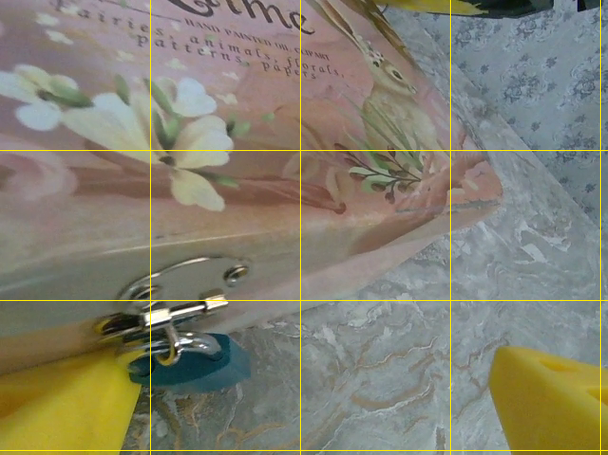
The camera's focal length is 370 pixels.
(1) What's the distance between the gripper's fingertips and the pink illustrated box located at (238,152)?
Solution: 56 mm
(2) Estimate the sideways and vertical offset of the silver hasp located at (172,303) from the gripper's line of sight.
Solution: 27 mm left, 28 mm up
